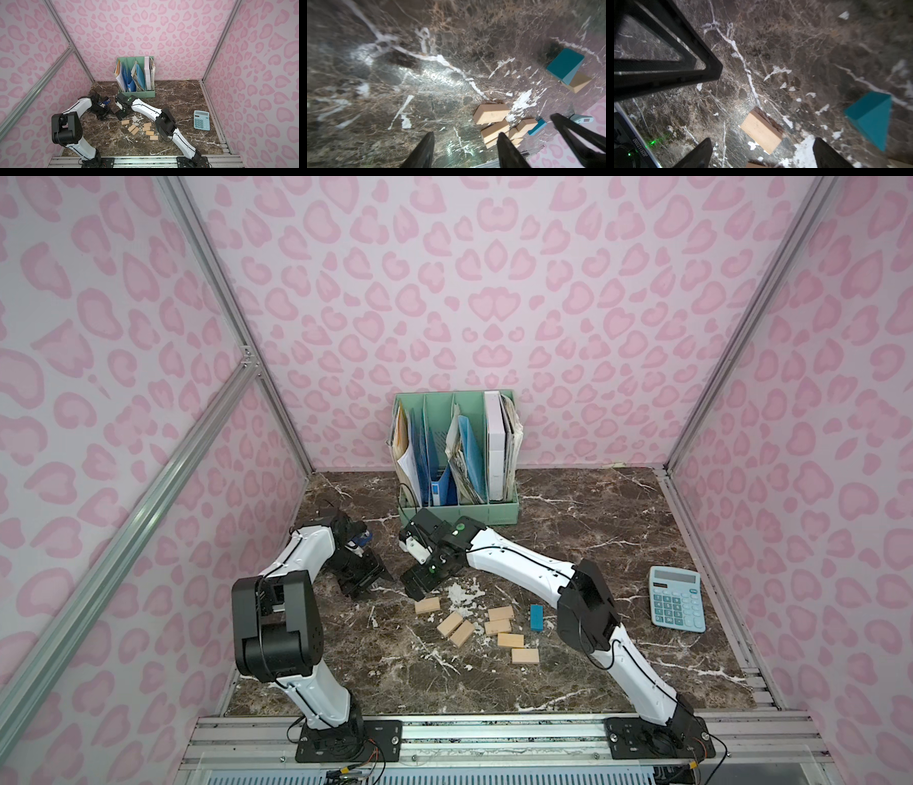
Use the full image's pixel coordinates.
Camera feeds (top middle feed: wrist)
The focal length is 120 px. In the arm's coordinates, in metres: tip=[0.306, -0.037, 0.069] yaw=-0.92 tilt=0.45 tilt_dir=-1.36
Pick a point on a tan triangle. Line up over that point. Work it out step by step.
Tan triangle: at (578, 83)
Going straight down, the gripper lands at: (446, 90)
Error right in the picture ≈ 0.249 m
Error up in the picture ≈ -0.053 m (measured in the arm's xy plane; from this camera angle, the point appears above the landing spot)
Picture right, in the arm's axes = (cos(yaw), sin(yaw)) = (cos(-0.92), sin(-0.92)) = (0.606, -0.796)
Picture up, in the arm's axes = (-sin(yaw), cos(yaw)) = (0.796, 0.606)
Move = error right · picture right + error up · picture up = 0.249 · (0.606, -0.796) + (-0.053) · (0.796, 0.606) = (0.109, -0.230) m
Goal = tip + move = (0.306, -0.037) + (0.109, -0.230) = (0.415, -0.267) m
Distance to move = √(0.109² + (-0.230)²) = 0.255 m
Already lined up (within 0.02 m)? 0.255 ≥ 0.02, so no
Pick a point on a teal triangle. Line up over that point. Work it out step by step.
Teal triangle: at (564, 63)
Going straight down, the gripper lands at: (446, 90)
Error right in the picture ≈ 0.181 m
Error up in the picture ≈ 0.002 m
Picture right, in the arm's axes = (cos(yaw), sin(yaw)) = (cos(-0.92), sin(-0.92)) = (0.606, -0.796)
Picture up, in the arm's axes = (-sin(yaw), cos(yaw)) = (0.796, 0.606)
Move = error right · picture right + error up · picture up = 0.181 · (0.606, -0.796) + 0.002 · (0.796, 0.606) = (0.111, -0.143) m
Goal = tip + move = (0.306, -0.037) + (0.111, -0.143) = (0.417, -0.180) m
Distance to move = √(0.111² + (-0.143)²) = 0.181 m
Already lined up (within 0.02 m)? 0.181 ≥ 0.02, so no
